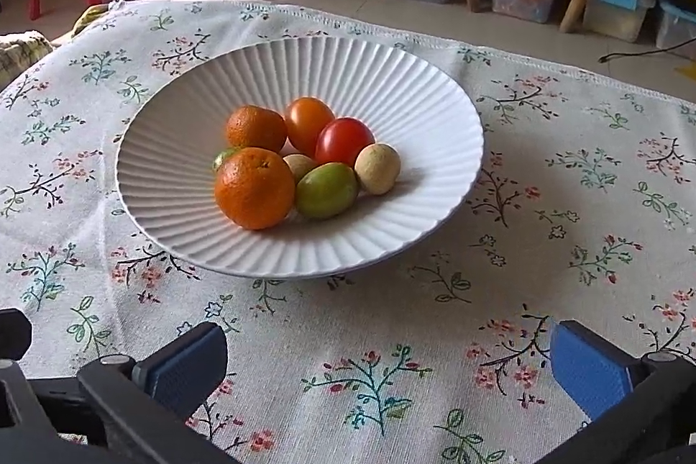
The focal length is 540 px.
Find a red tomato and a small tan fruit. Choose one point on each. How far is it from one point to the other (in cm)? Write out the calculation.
Red tomato: at (344, 140), depth: about 29.6 cm
Small tan fruit: at (377, 169), depth: about 28.0 cm
Difference across the image: about 2.5 cm
Depth difference = 29.6 - 28.0 = 1.6 cm
Distance = sqrt(difference across the image^2 + depth difference^2) = sqrt(2.5^2 + 1.6^2) = 3.0 cm
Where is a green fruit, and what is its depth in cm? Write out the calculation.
Pixel: (326, 190)
Edge pixels: (295, 201), (358, 181)
Apparent span = sqrt((358 - 295)^2 + (201 - 181)^2) = 66 px
Real span: about 3.4 cm
Depth = focal length * real span / apparent span = 540 * 3.4 / 66 = 27.8 cm
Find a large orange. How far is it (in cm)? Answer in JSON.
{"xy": [254, 189], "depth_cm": 25.3}
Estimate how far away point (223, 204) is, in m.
0.258
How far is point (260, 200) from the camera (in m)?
0.254
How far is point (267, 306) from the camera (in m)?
0.260
